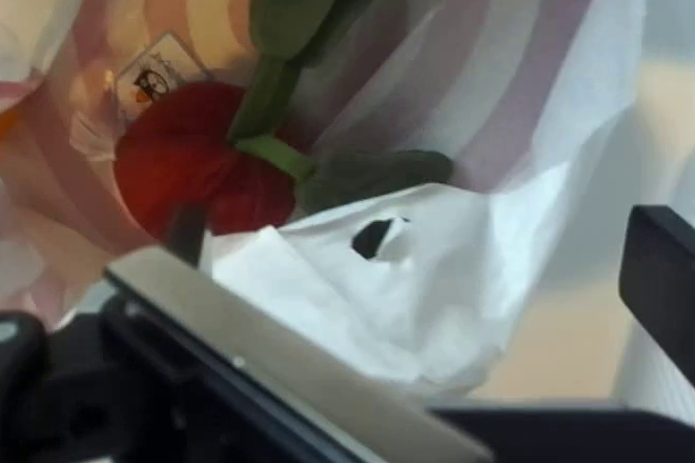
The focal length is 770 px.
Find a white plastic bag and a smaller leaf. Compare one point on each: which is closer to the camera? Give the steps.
White plastic bag: pixel (440, 308), depth ≈ 23.8 cm
Smaller leaf: pixel (376, 174), depth ≈ 33.1 cm
Depths: 23.8 < 33.1
Closer: white plastic bag
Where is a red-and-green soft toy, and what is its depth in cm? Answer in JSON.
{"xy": [265, 97], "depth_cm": 34.3}
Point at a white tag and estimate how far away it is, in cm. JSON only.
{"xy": [157, 67], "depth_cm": 38.4}
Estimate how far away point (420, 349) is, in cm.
22.3
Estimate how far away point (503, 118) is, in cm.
33.6
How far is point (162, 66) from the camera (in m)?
0.383
